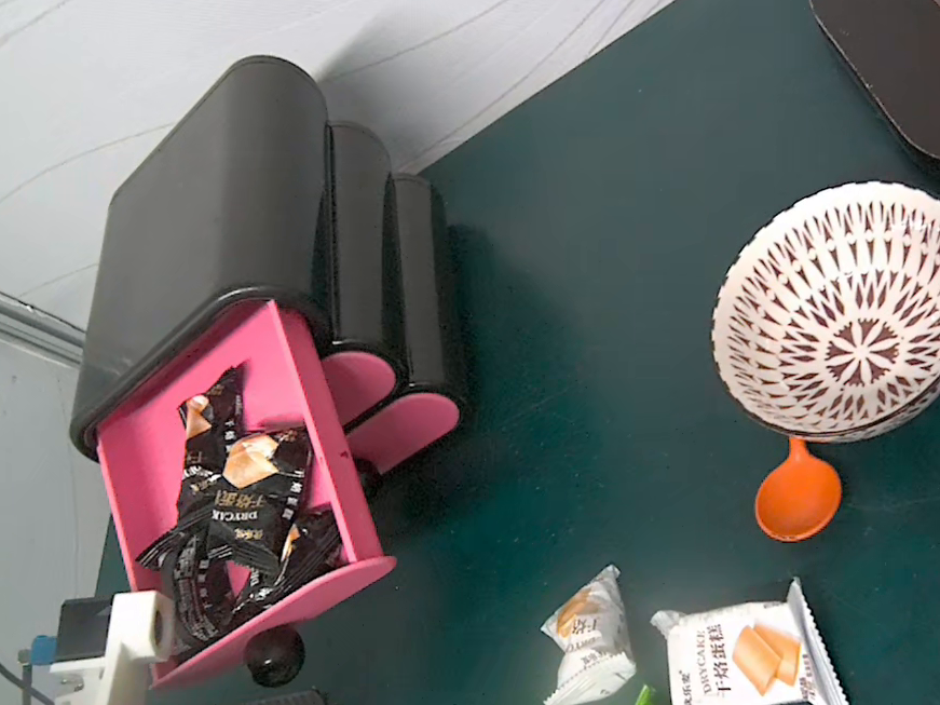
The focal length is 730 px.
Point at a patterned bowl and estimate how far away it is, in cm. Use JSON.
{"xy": [845, 319], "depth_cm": 36.2}
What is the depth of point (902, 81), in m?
0.391
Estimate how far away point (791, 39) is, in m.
0.464
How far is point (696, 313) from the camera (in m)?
0.434
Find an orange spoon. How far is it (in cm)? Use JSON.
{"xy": [802, 489], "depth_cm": 35.8}
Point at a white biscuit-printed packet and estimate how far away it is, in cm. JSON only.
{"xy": [751, 660], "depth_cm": 33.8}
